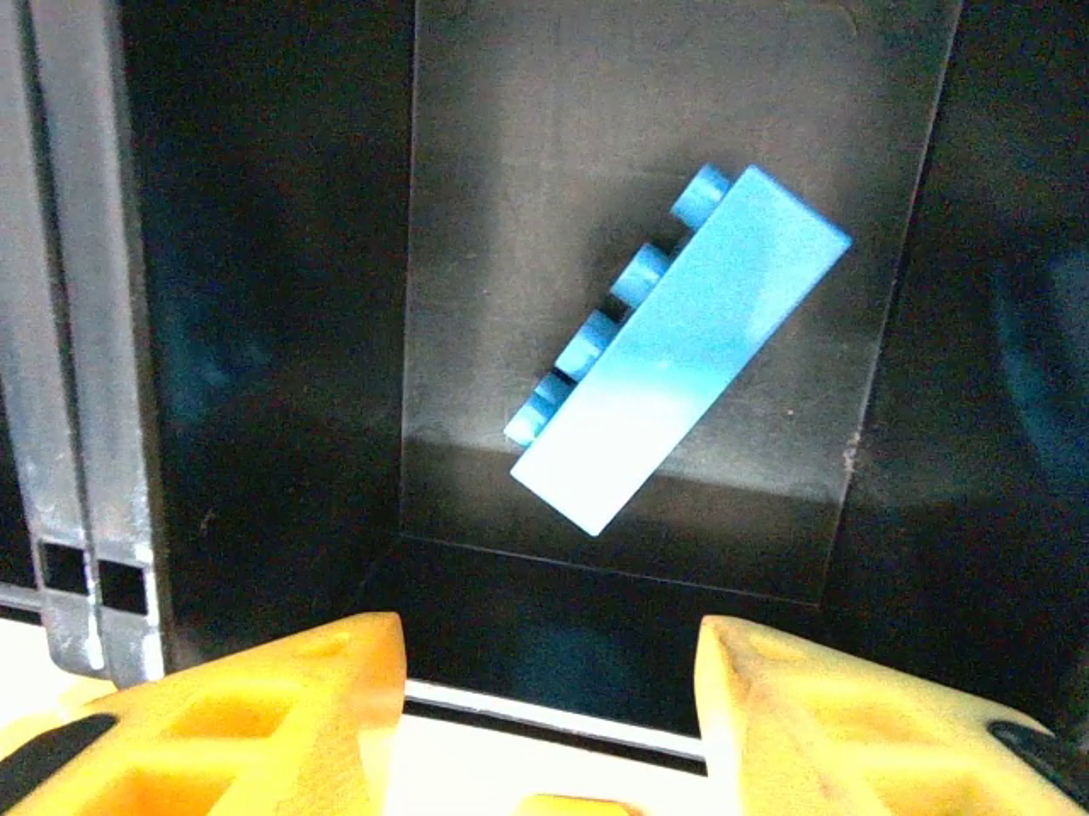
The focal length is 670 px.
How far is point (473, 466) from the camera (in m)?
0.153
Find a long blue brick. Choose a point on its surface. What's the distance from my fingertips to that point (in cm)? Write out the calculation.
Where the fingertips would meet: at (550, 646), depth ≈ 9.4 cm
Long blue brick: at (681, 349), depth ≈ 10.6 cm
Forward = object depth − fingertip depth = 10.6 − 9.4 = 1.2 cm
Right of the fingertips ≈ 2.1 cm
Down from the fingertips ≈ -4.3 cm
Straight-line distance = √(forward² + right² + down²) = √(1.2² + 2.1² + (-4.3)²) = 4.9 cm
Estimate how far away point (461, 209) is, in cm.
13.7
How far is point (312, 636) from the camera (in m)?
0.082
